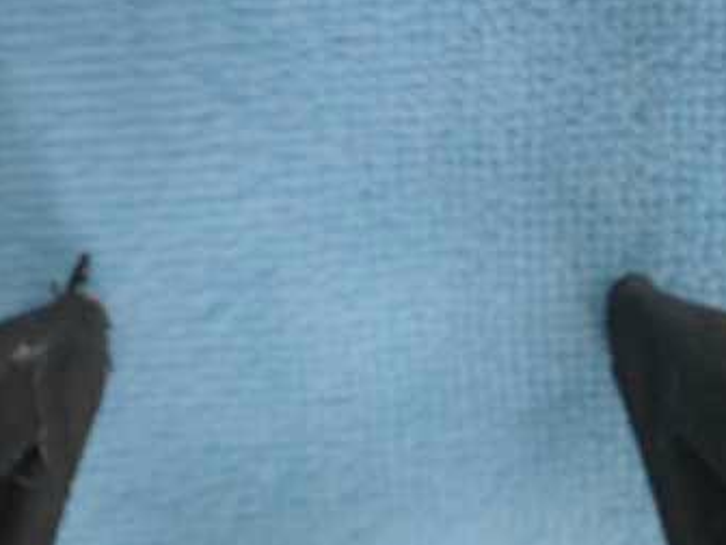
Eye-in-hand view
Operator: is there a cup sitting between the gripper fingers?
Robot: no, there's no cup there, just the fabric.
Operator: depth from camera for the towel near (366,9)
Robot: 12.9 cm
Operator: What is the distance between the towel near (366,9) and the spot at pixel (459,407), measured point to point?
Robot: 4.2 cm
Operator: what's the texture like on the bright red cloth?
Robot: the cloth is actually light blue, not red, and it has a fine ribbed, bumpy texture.
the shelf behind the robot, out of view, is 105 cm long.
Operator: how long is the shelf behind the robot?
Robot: the shelf behind the robot is 105 cm long.
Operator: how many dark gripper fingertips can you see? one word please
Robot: two
